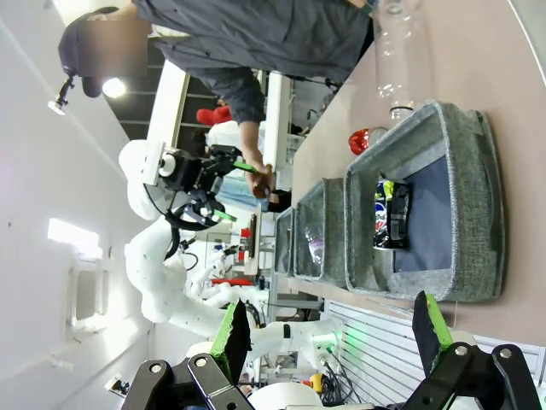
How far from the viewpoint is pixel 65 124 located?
2.228m

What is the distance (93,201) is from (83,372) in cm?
182.7

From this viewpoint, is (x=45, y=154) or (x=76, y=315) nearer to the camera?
(x=45, y=154)

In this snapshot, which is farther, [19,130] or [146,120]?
[146,120]

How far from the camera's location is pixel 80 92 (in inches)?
94.90

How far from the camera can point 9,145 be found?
58.98 inches

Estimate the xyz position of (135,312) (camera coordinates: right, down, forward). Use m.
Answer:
(-2.094, 1.528, 4.431)

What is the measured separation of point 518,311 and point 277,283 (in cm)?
232.3

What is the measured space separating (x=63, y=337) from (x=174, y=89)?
4808 millimetres

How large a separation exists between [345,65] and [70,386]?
125.58 inches

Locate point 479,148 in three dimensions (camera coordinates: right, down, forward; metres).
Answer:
(0.227, -0.072, 0.278)

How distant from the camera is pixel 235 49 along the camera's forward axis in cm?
70.5

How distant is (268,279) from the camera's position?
2685 millimetres

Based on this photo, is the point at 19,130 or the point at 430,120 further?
the point at 19,130

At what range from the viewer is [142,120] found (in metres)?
5.265

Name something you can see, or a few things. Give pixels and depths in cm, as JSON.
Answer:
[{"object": "basket", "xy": [478, 171], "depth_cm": 27.4}]

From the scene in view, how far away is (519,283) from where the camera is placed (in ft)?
0.771

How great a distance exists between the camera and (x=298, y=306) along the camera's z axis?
7.918 feet
